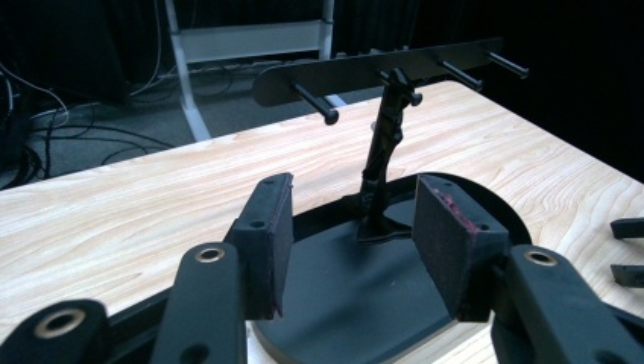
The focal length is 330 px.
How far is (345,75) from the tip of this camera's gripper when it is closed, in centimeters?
12.5

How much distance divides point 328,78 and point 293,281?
18.9 centimetres

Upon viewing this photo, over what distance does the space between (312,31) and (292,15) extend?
34.2 cm

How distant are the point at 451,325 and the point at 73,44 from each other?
1.61 meters

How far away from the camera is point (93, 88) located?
1.38m

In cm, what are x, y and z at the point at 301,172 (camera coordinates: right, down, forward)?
(-2.7, -1.3, 42.2)

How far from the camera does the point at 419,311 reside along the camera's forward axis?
0.29 m

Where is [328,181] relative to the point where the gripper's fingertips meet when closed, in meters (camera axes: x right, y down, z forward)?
(-0.002, -0.009, 0.302)

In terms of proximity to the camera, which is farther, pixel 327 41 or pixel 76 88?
pixel 327 41

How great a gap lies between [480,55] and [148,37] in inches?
69.75

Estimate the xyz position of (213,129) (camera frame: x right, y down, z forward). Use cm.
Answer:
(-50.4, -24.4, 152.3)

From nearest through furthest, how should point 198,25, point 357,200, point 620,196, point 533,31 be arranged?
point 357,200 → point 620,196 → point 533,31 → point 198,25

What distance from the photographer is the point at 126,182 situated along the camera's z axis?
384 millimetres

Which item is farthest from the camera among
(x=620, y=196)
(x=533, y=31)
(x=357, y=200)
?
(x=533, y=31)

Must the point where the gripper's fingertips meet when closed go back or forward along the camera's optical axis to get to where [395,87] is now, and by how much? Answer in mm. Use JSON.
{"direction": "forward", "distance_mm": 97}

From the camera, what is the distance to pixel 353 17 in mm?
2143

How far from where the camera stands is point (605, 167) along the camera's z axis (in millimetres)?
485

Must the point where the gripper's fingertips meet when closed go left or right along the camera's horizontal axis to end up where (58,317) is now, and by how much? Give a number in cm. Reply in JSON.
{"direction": "left", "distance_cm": 5.1}

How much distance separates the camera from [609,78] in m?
0.84

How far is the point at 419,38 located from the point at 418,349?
56.01 inches

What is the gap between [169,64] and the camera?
5.717 feet

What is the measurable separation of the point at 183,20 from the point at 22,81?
29.13 inches

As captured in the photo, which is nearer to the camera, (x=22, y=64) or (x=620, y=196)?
(x=620, y=196)

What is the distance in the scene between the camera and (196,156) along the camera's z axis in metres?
0.43

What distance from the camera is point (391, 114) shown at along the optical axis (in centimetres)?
22.6

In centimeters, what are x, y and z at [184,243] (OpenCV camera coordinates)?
(-13.8, 6.1, 32.9)

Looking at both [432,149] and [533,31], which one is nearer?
[432,149]
